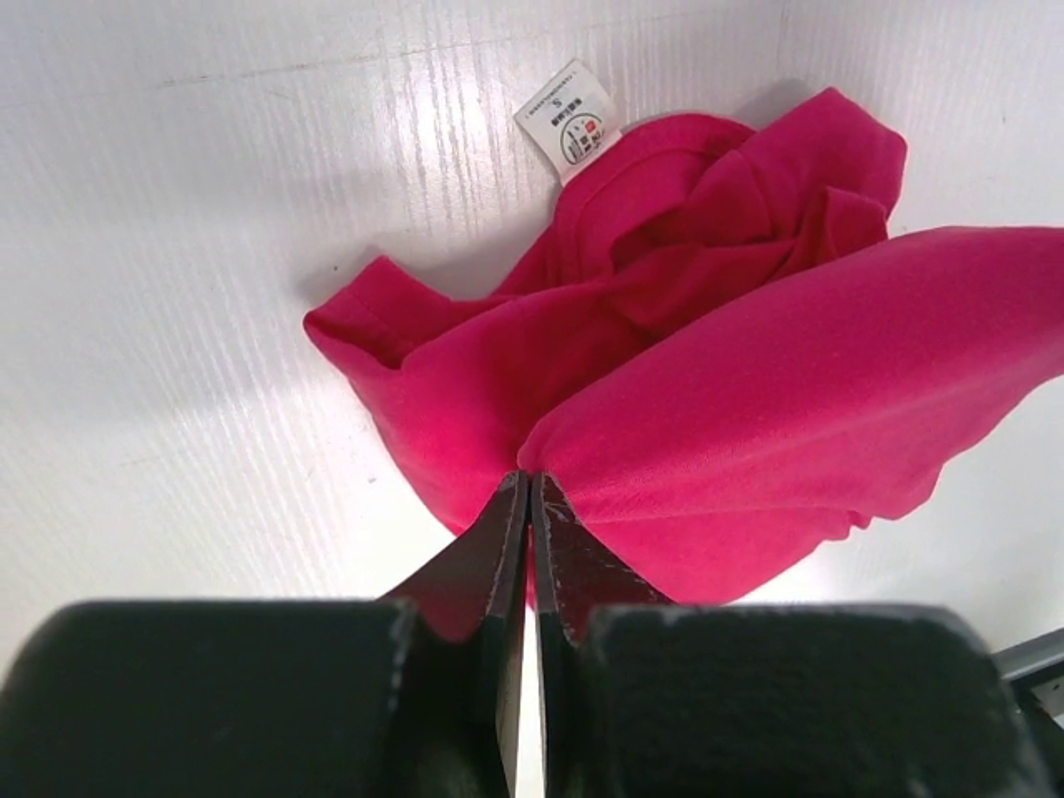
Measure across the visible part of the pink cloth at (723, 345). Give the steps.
Physical size ≈ 17.5 cm
Endpoints: (423, 497), (954, 228)
Size in the image = √((954 - 423)² + (497 - 228)²) = 595 px
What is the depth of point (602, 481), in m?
0.152
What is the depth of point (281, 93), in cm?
17.8
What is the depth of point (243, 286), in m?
0.200
